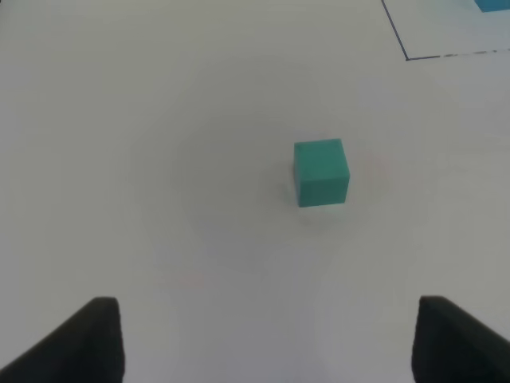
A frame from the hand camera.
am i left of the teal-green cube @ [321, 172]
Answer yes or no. Yes
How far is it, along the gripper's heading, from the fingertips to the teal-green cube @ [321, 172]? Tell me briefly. The along-axis distance from the fingertips to the teal-green cube @ [321, 172] works out to 256 mm.
